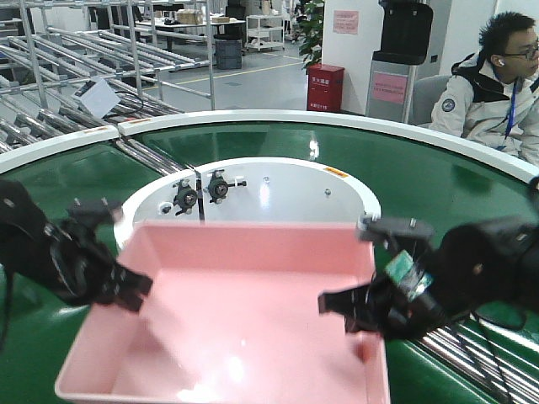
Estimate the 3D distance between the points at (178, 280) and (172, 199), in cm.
53.5
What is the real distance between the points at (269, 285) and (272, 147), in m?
0.922
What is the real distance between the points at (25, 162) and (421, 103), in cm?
187.2
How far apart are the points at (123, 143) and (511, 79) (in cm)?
165.0
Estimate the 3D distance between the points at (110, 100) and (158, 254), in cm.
159.4
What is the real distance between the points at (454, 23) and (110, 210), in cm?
327.2
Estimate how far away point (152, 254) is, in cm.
60.8
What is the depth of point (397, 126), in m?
1.572
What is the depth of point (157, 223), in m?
1.116
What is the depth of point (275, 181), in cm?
128.9
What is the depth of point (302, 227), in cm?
132.1
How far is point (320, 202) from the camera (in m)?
1.247
